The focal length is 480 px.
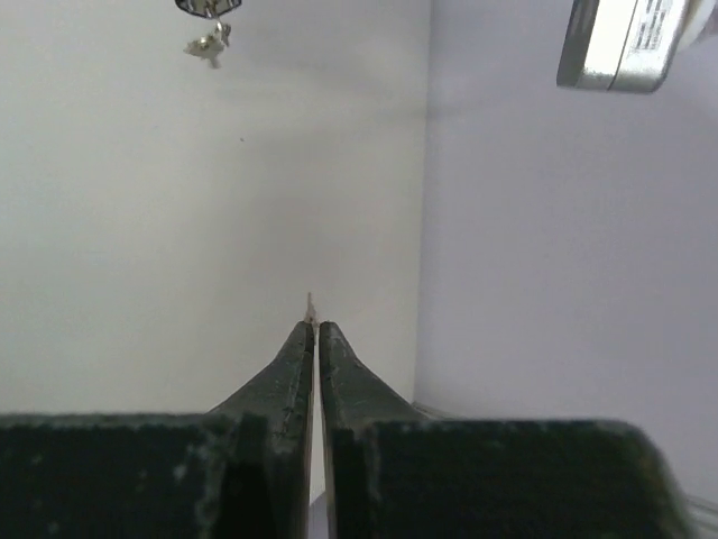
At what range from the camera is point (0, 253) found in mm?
258

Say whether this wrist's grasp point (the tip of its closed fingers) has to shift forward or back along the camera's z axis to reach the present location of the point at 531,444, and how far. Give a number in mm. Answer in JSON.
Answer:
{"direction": "back", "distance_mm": 115}

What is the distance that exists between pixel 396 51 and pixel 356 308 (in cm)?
31.8

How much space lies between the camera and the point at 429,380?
0.819m

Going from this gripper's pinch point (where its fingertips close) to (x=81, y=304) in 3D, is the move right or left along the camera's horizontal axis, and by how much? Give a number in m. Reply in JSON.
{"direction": "left", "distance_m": 0.170}

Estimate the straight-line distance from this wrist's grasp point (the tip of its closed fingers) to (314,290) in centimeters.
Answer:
38.1

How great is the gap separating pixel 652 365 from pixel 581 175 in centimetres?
25.3

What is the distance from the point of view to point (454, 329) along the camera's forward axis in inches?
30.29

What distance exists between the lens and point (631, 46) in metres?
0.147

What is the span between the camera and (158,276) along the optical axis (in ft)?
1.157

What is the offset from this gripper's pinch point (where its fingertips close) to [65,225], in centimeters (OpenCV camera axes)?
(-17.0, -4.6, 13.8)

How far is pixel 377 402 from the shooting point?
8.5 centimetres

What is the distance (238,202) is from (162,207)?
0.254 feet

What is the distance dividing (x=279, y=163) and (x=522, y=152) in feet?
1.172

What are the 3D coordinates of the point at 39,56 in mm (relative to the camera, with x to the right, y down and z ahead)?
(-182, -122, 259)

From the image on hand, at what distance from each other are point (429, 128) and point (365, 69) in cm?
18.6

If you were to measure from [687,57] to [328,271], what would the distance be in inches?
17.65

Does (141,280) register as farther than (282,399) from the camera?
Yes

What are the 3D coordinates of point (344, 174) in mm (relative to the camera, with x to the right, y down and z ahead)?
(-17, -106, 542)

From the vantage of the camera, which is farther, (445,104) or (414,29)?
(445,104)

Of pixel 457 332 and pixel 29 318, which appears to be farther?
pixel 457 332

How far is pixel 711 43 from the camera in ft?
1.743

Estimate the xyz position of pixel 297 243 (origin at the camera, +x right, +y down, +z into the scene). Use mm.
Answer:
(-63, -27, 489)

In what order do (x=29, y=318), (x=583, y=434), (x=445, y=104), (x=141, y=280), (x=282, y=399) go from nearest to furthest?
(x=583, y=434) < (x=282, y=399) < (x=29, y=318) < (x=141, y=280) < (x=445, y=104)

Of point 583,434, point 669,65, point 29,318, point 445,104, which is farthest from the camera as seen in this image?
point 445,104

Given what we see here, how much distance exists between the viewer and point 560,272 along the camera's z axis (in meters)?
0.663

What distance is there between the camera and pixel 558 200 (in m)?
0.644
